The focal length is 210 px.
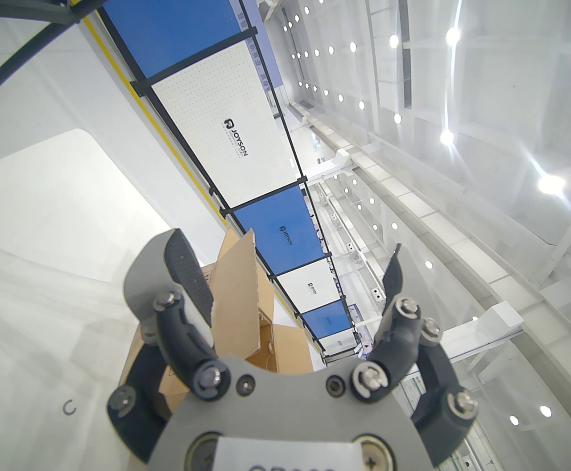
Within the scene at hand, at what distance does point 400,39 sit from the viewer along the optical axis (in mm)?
4394

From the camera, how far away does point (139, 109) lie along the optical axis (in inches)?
71.89

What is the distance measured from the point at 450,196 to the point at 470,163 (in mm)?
971

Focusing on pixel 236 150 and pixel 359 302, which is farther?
pixel 359 302

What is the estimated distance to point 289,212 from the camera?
300.3 cm

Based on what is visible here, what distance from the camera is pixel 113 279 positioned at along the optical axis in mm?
383

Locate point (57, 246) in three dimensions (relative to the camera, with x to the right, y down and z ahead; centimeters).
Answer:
(-36.5, 1.7, 31.0)

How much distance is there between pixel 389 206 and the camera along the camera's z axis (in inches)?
264.35

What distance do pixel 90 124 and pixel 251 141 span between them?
4.604 ft

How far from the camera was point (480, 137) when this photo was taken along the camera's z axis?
3.919 m

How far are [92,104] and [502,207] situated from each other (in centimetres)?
629.7

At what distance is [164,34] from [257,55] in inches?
31.77

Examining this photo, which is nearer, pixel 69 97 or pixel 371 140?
pixel 69 97

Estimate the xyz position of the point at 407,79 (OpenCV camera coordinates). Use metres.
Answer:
(2.780, -3.735, 4.859)

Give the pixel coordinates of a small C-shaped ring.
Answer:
(69, 407)

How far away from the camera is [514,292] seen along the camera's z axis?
414.2 centimetres

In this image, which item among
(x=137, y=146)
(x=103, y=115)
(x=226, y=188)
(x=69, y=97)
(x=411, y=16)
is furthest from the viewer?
(x=411, y=16)

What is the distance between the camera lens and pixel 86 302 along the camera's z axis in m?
0.322
